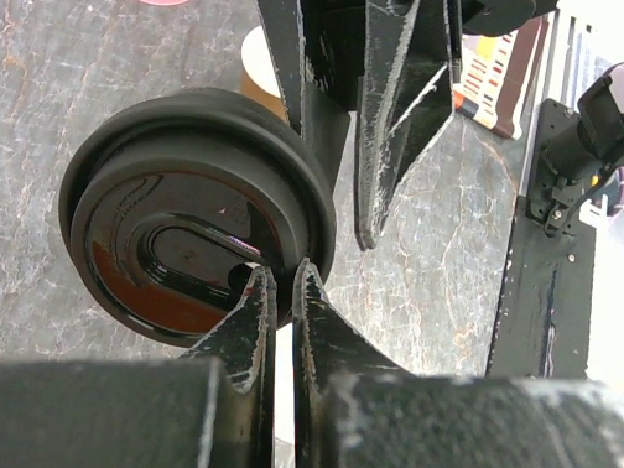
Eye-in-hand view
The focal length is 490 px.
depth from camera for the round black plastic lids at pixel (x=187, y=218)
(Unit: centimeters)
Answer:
Somewhere near 13.8 centimeters.
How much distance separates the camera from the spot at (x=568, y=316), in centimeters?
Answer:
The camera is 55.8 centimeters from the spot at (x=568, y=316).
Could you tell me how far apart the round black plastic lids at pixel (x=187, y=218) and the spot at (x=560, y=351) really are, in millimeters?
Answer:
About 519 millimeters apart.
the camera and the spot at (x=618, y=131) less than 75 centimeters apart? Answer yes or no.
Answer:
Yes
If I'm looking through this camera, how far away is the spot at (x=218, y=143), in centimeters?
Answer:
About 13.1 centimeters from the camera.
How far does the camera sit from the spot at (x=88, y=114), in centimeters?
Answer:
46.5 centimeters.
